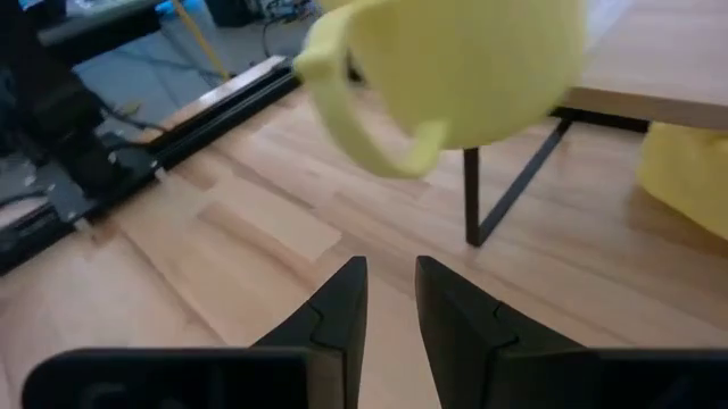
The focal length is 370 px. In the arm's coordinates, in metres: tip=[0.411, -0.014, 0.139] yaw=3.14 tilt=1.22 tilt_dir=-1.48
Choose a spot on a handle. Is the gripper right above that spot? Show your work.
Handle: at (320, 64)
Where the gripper would land: below the picture
Error right in the picture ~ -0.009 m
Error up in the picture ~ 0.029 m
Picture right, in the arm's axes = (cos(yaw), sin(yaw)) = (cos(3.14), sin(3.14)) = (-1.000, 0.002)
Picture up, in the arm's axes = (-sin(yaw), cos(yaw)) = (-0.002, -1.000)
Move = error right * picture right + error up * picture up = -0.009 * (-1.000, 0.002) + 0.029 * (-0.002, -1.000) = (0.009, -0.029) m
New position = tip + move = (0.411, -0.014) + (0.009, -0.029) = (0.420, -0.043) m
Distance to move = sqrt(0.009**2 + (-0.029)**2) = 0.030 m
Lined up (within 0.02 m)? 0.030 >= 0.02, so no
